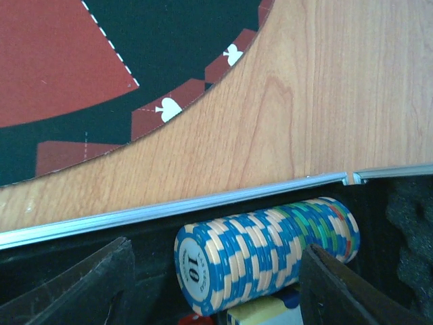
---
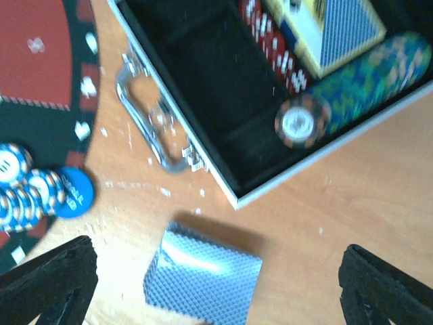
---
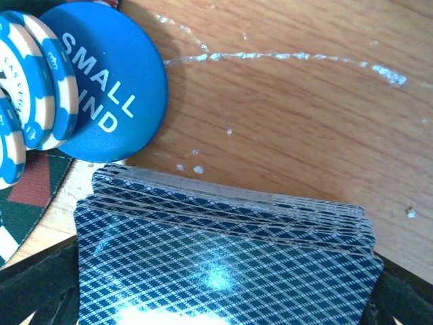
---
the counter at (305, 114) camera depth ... 8 centimeters
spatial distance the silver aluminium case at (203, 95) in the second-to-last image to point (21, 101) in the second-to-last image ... 17 centimeters
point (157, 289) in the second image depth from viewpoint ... 22 centimeters
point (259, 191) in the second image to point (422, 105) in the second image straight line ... 18 centimeters
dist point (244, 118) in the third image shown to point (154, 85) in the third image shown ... 3 centimeters
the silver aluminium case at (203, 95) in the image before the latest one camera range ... 24 centimeters
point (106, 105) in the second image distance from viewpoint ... 25 centimeters
